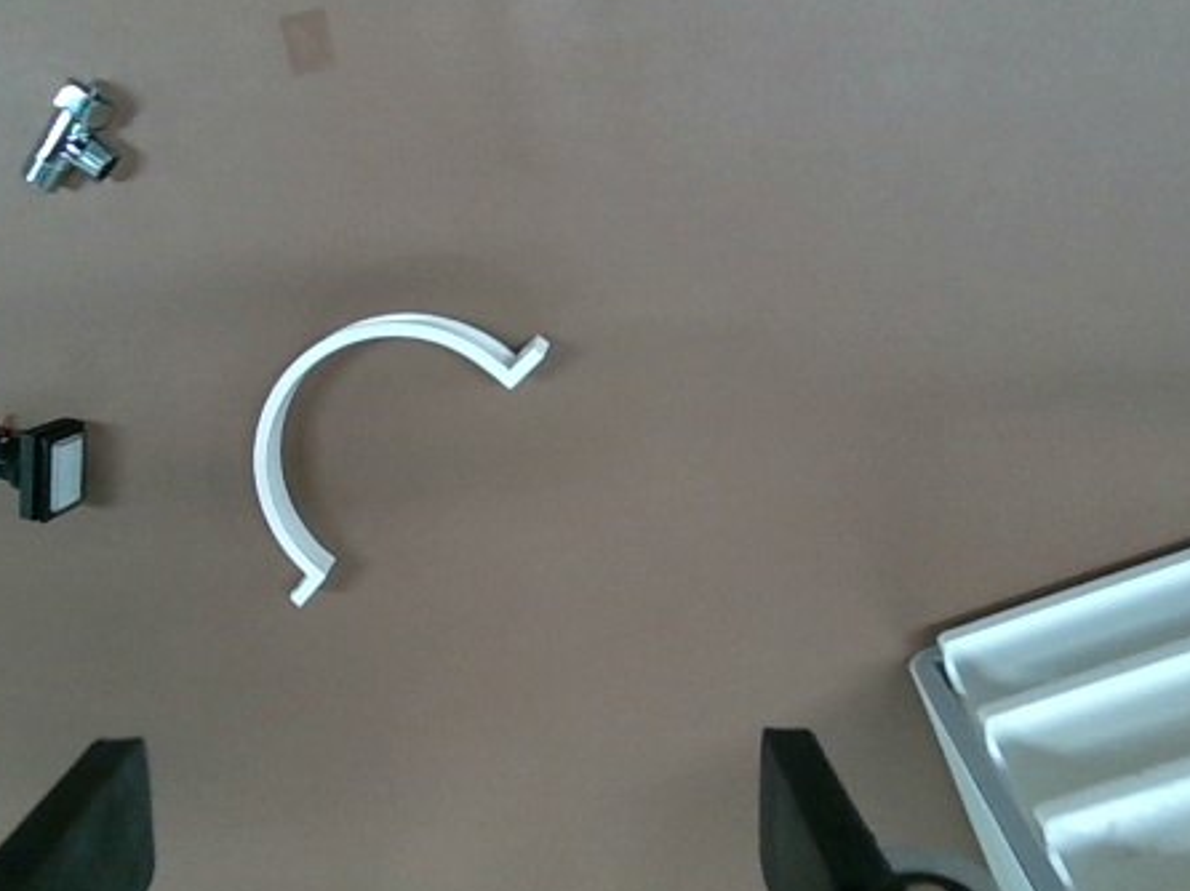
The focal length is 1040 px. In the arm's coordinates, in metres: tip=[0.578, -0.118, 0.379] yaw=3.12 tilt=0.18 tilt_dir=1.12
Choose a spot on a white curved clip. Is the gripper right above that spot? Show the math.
White curved clip: at (508, 366)
Going straight down, the gripper lands at: (561, 298)
Gap right in the picture ~ -0.027 m
Gap up in the picture ~ -0.032 m
Picture right, in the arm's axes = (cos(yaw), sin(yaw)) = (cos(3.12), sin(3.12)) = (-1.000, 0.022)
Picture up, in the arm's axes = (-sin(yaw), cos(yaw)) = (-0.022, -1.000)
Move = gap right * picture right + gap up * picture up = -0.027 * (-1.000, 0.022) + (-0.032) * (-0.022, -1.000) = (0.028, 0.031) m
Goal = tip + move = (0.578, -0.118) + (0.028, 0.031) = (0.606, -0.087) m
Length of the move = sqrt(0.028**2 + 0.031**2) = 0.042 m
Lined up (within 0.02 m)? 0.042 >= 0.02, so no
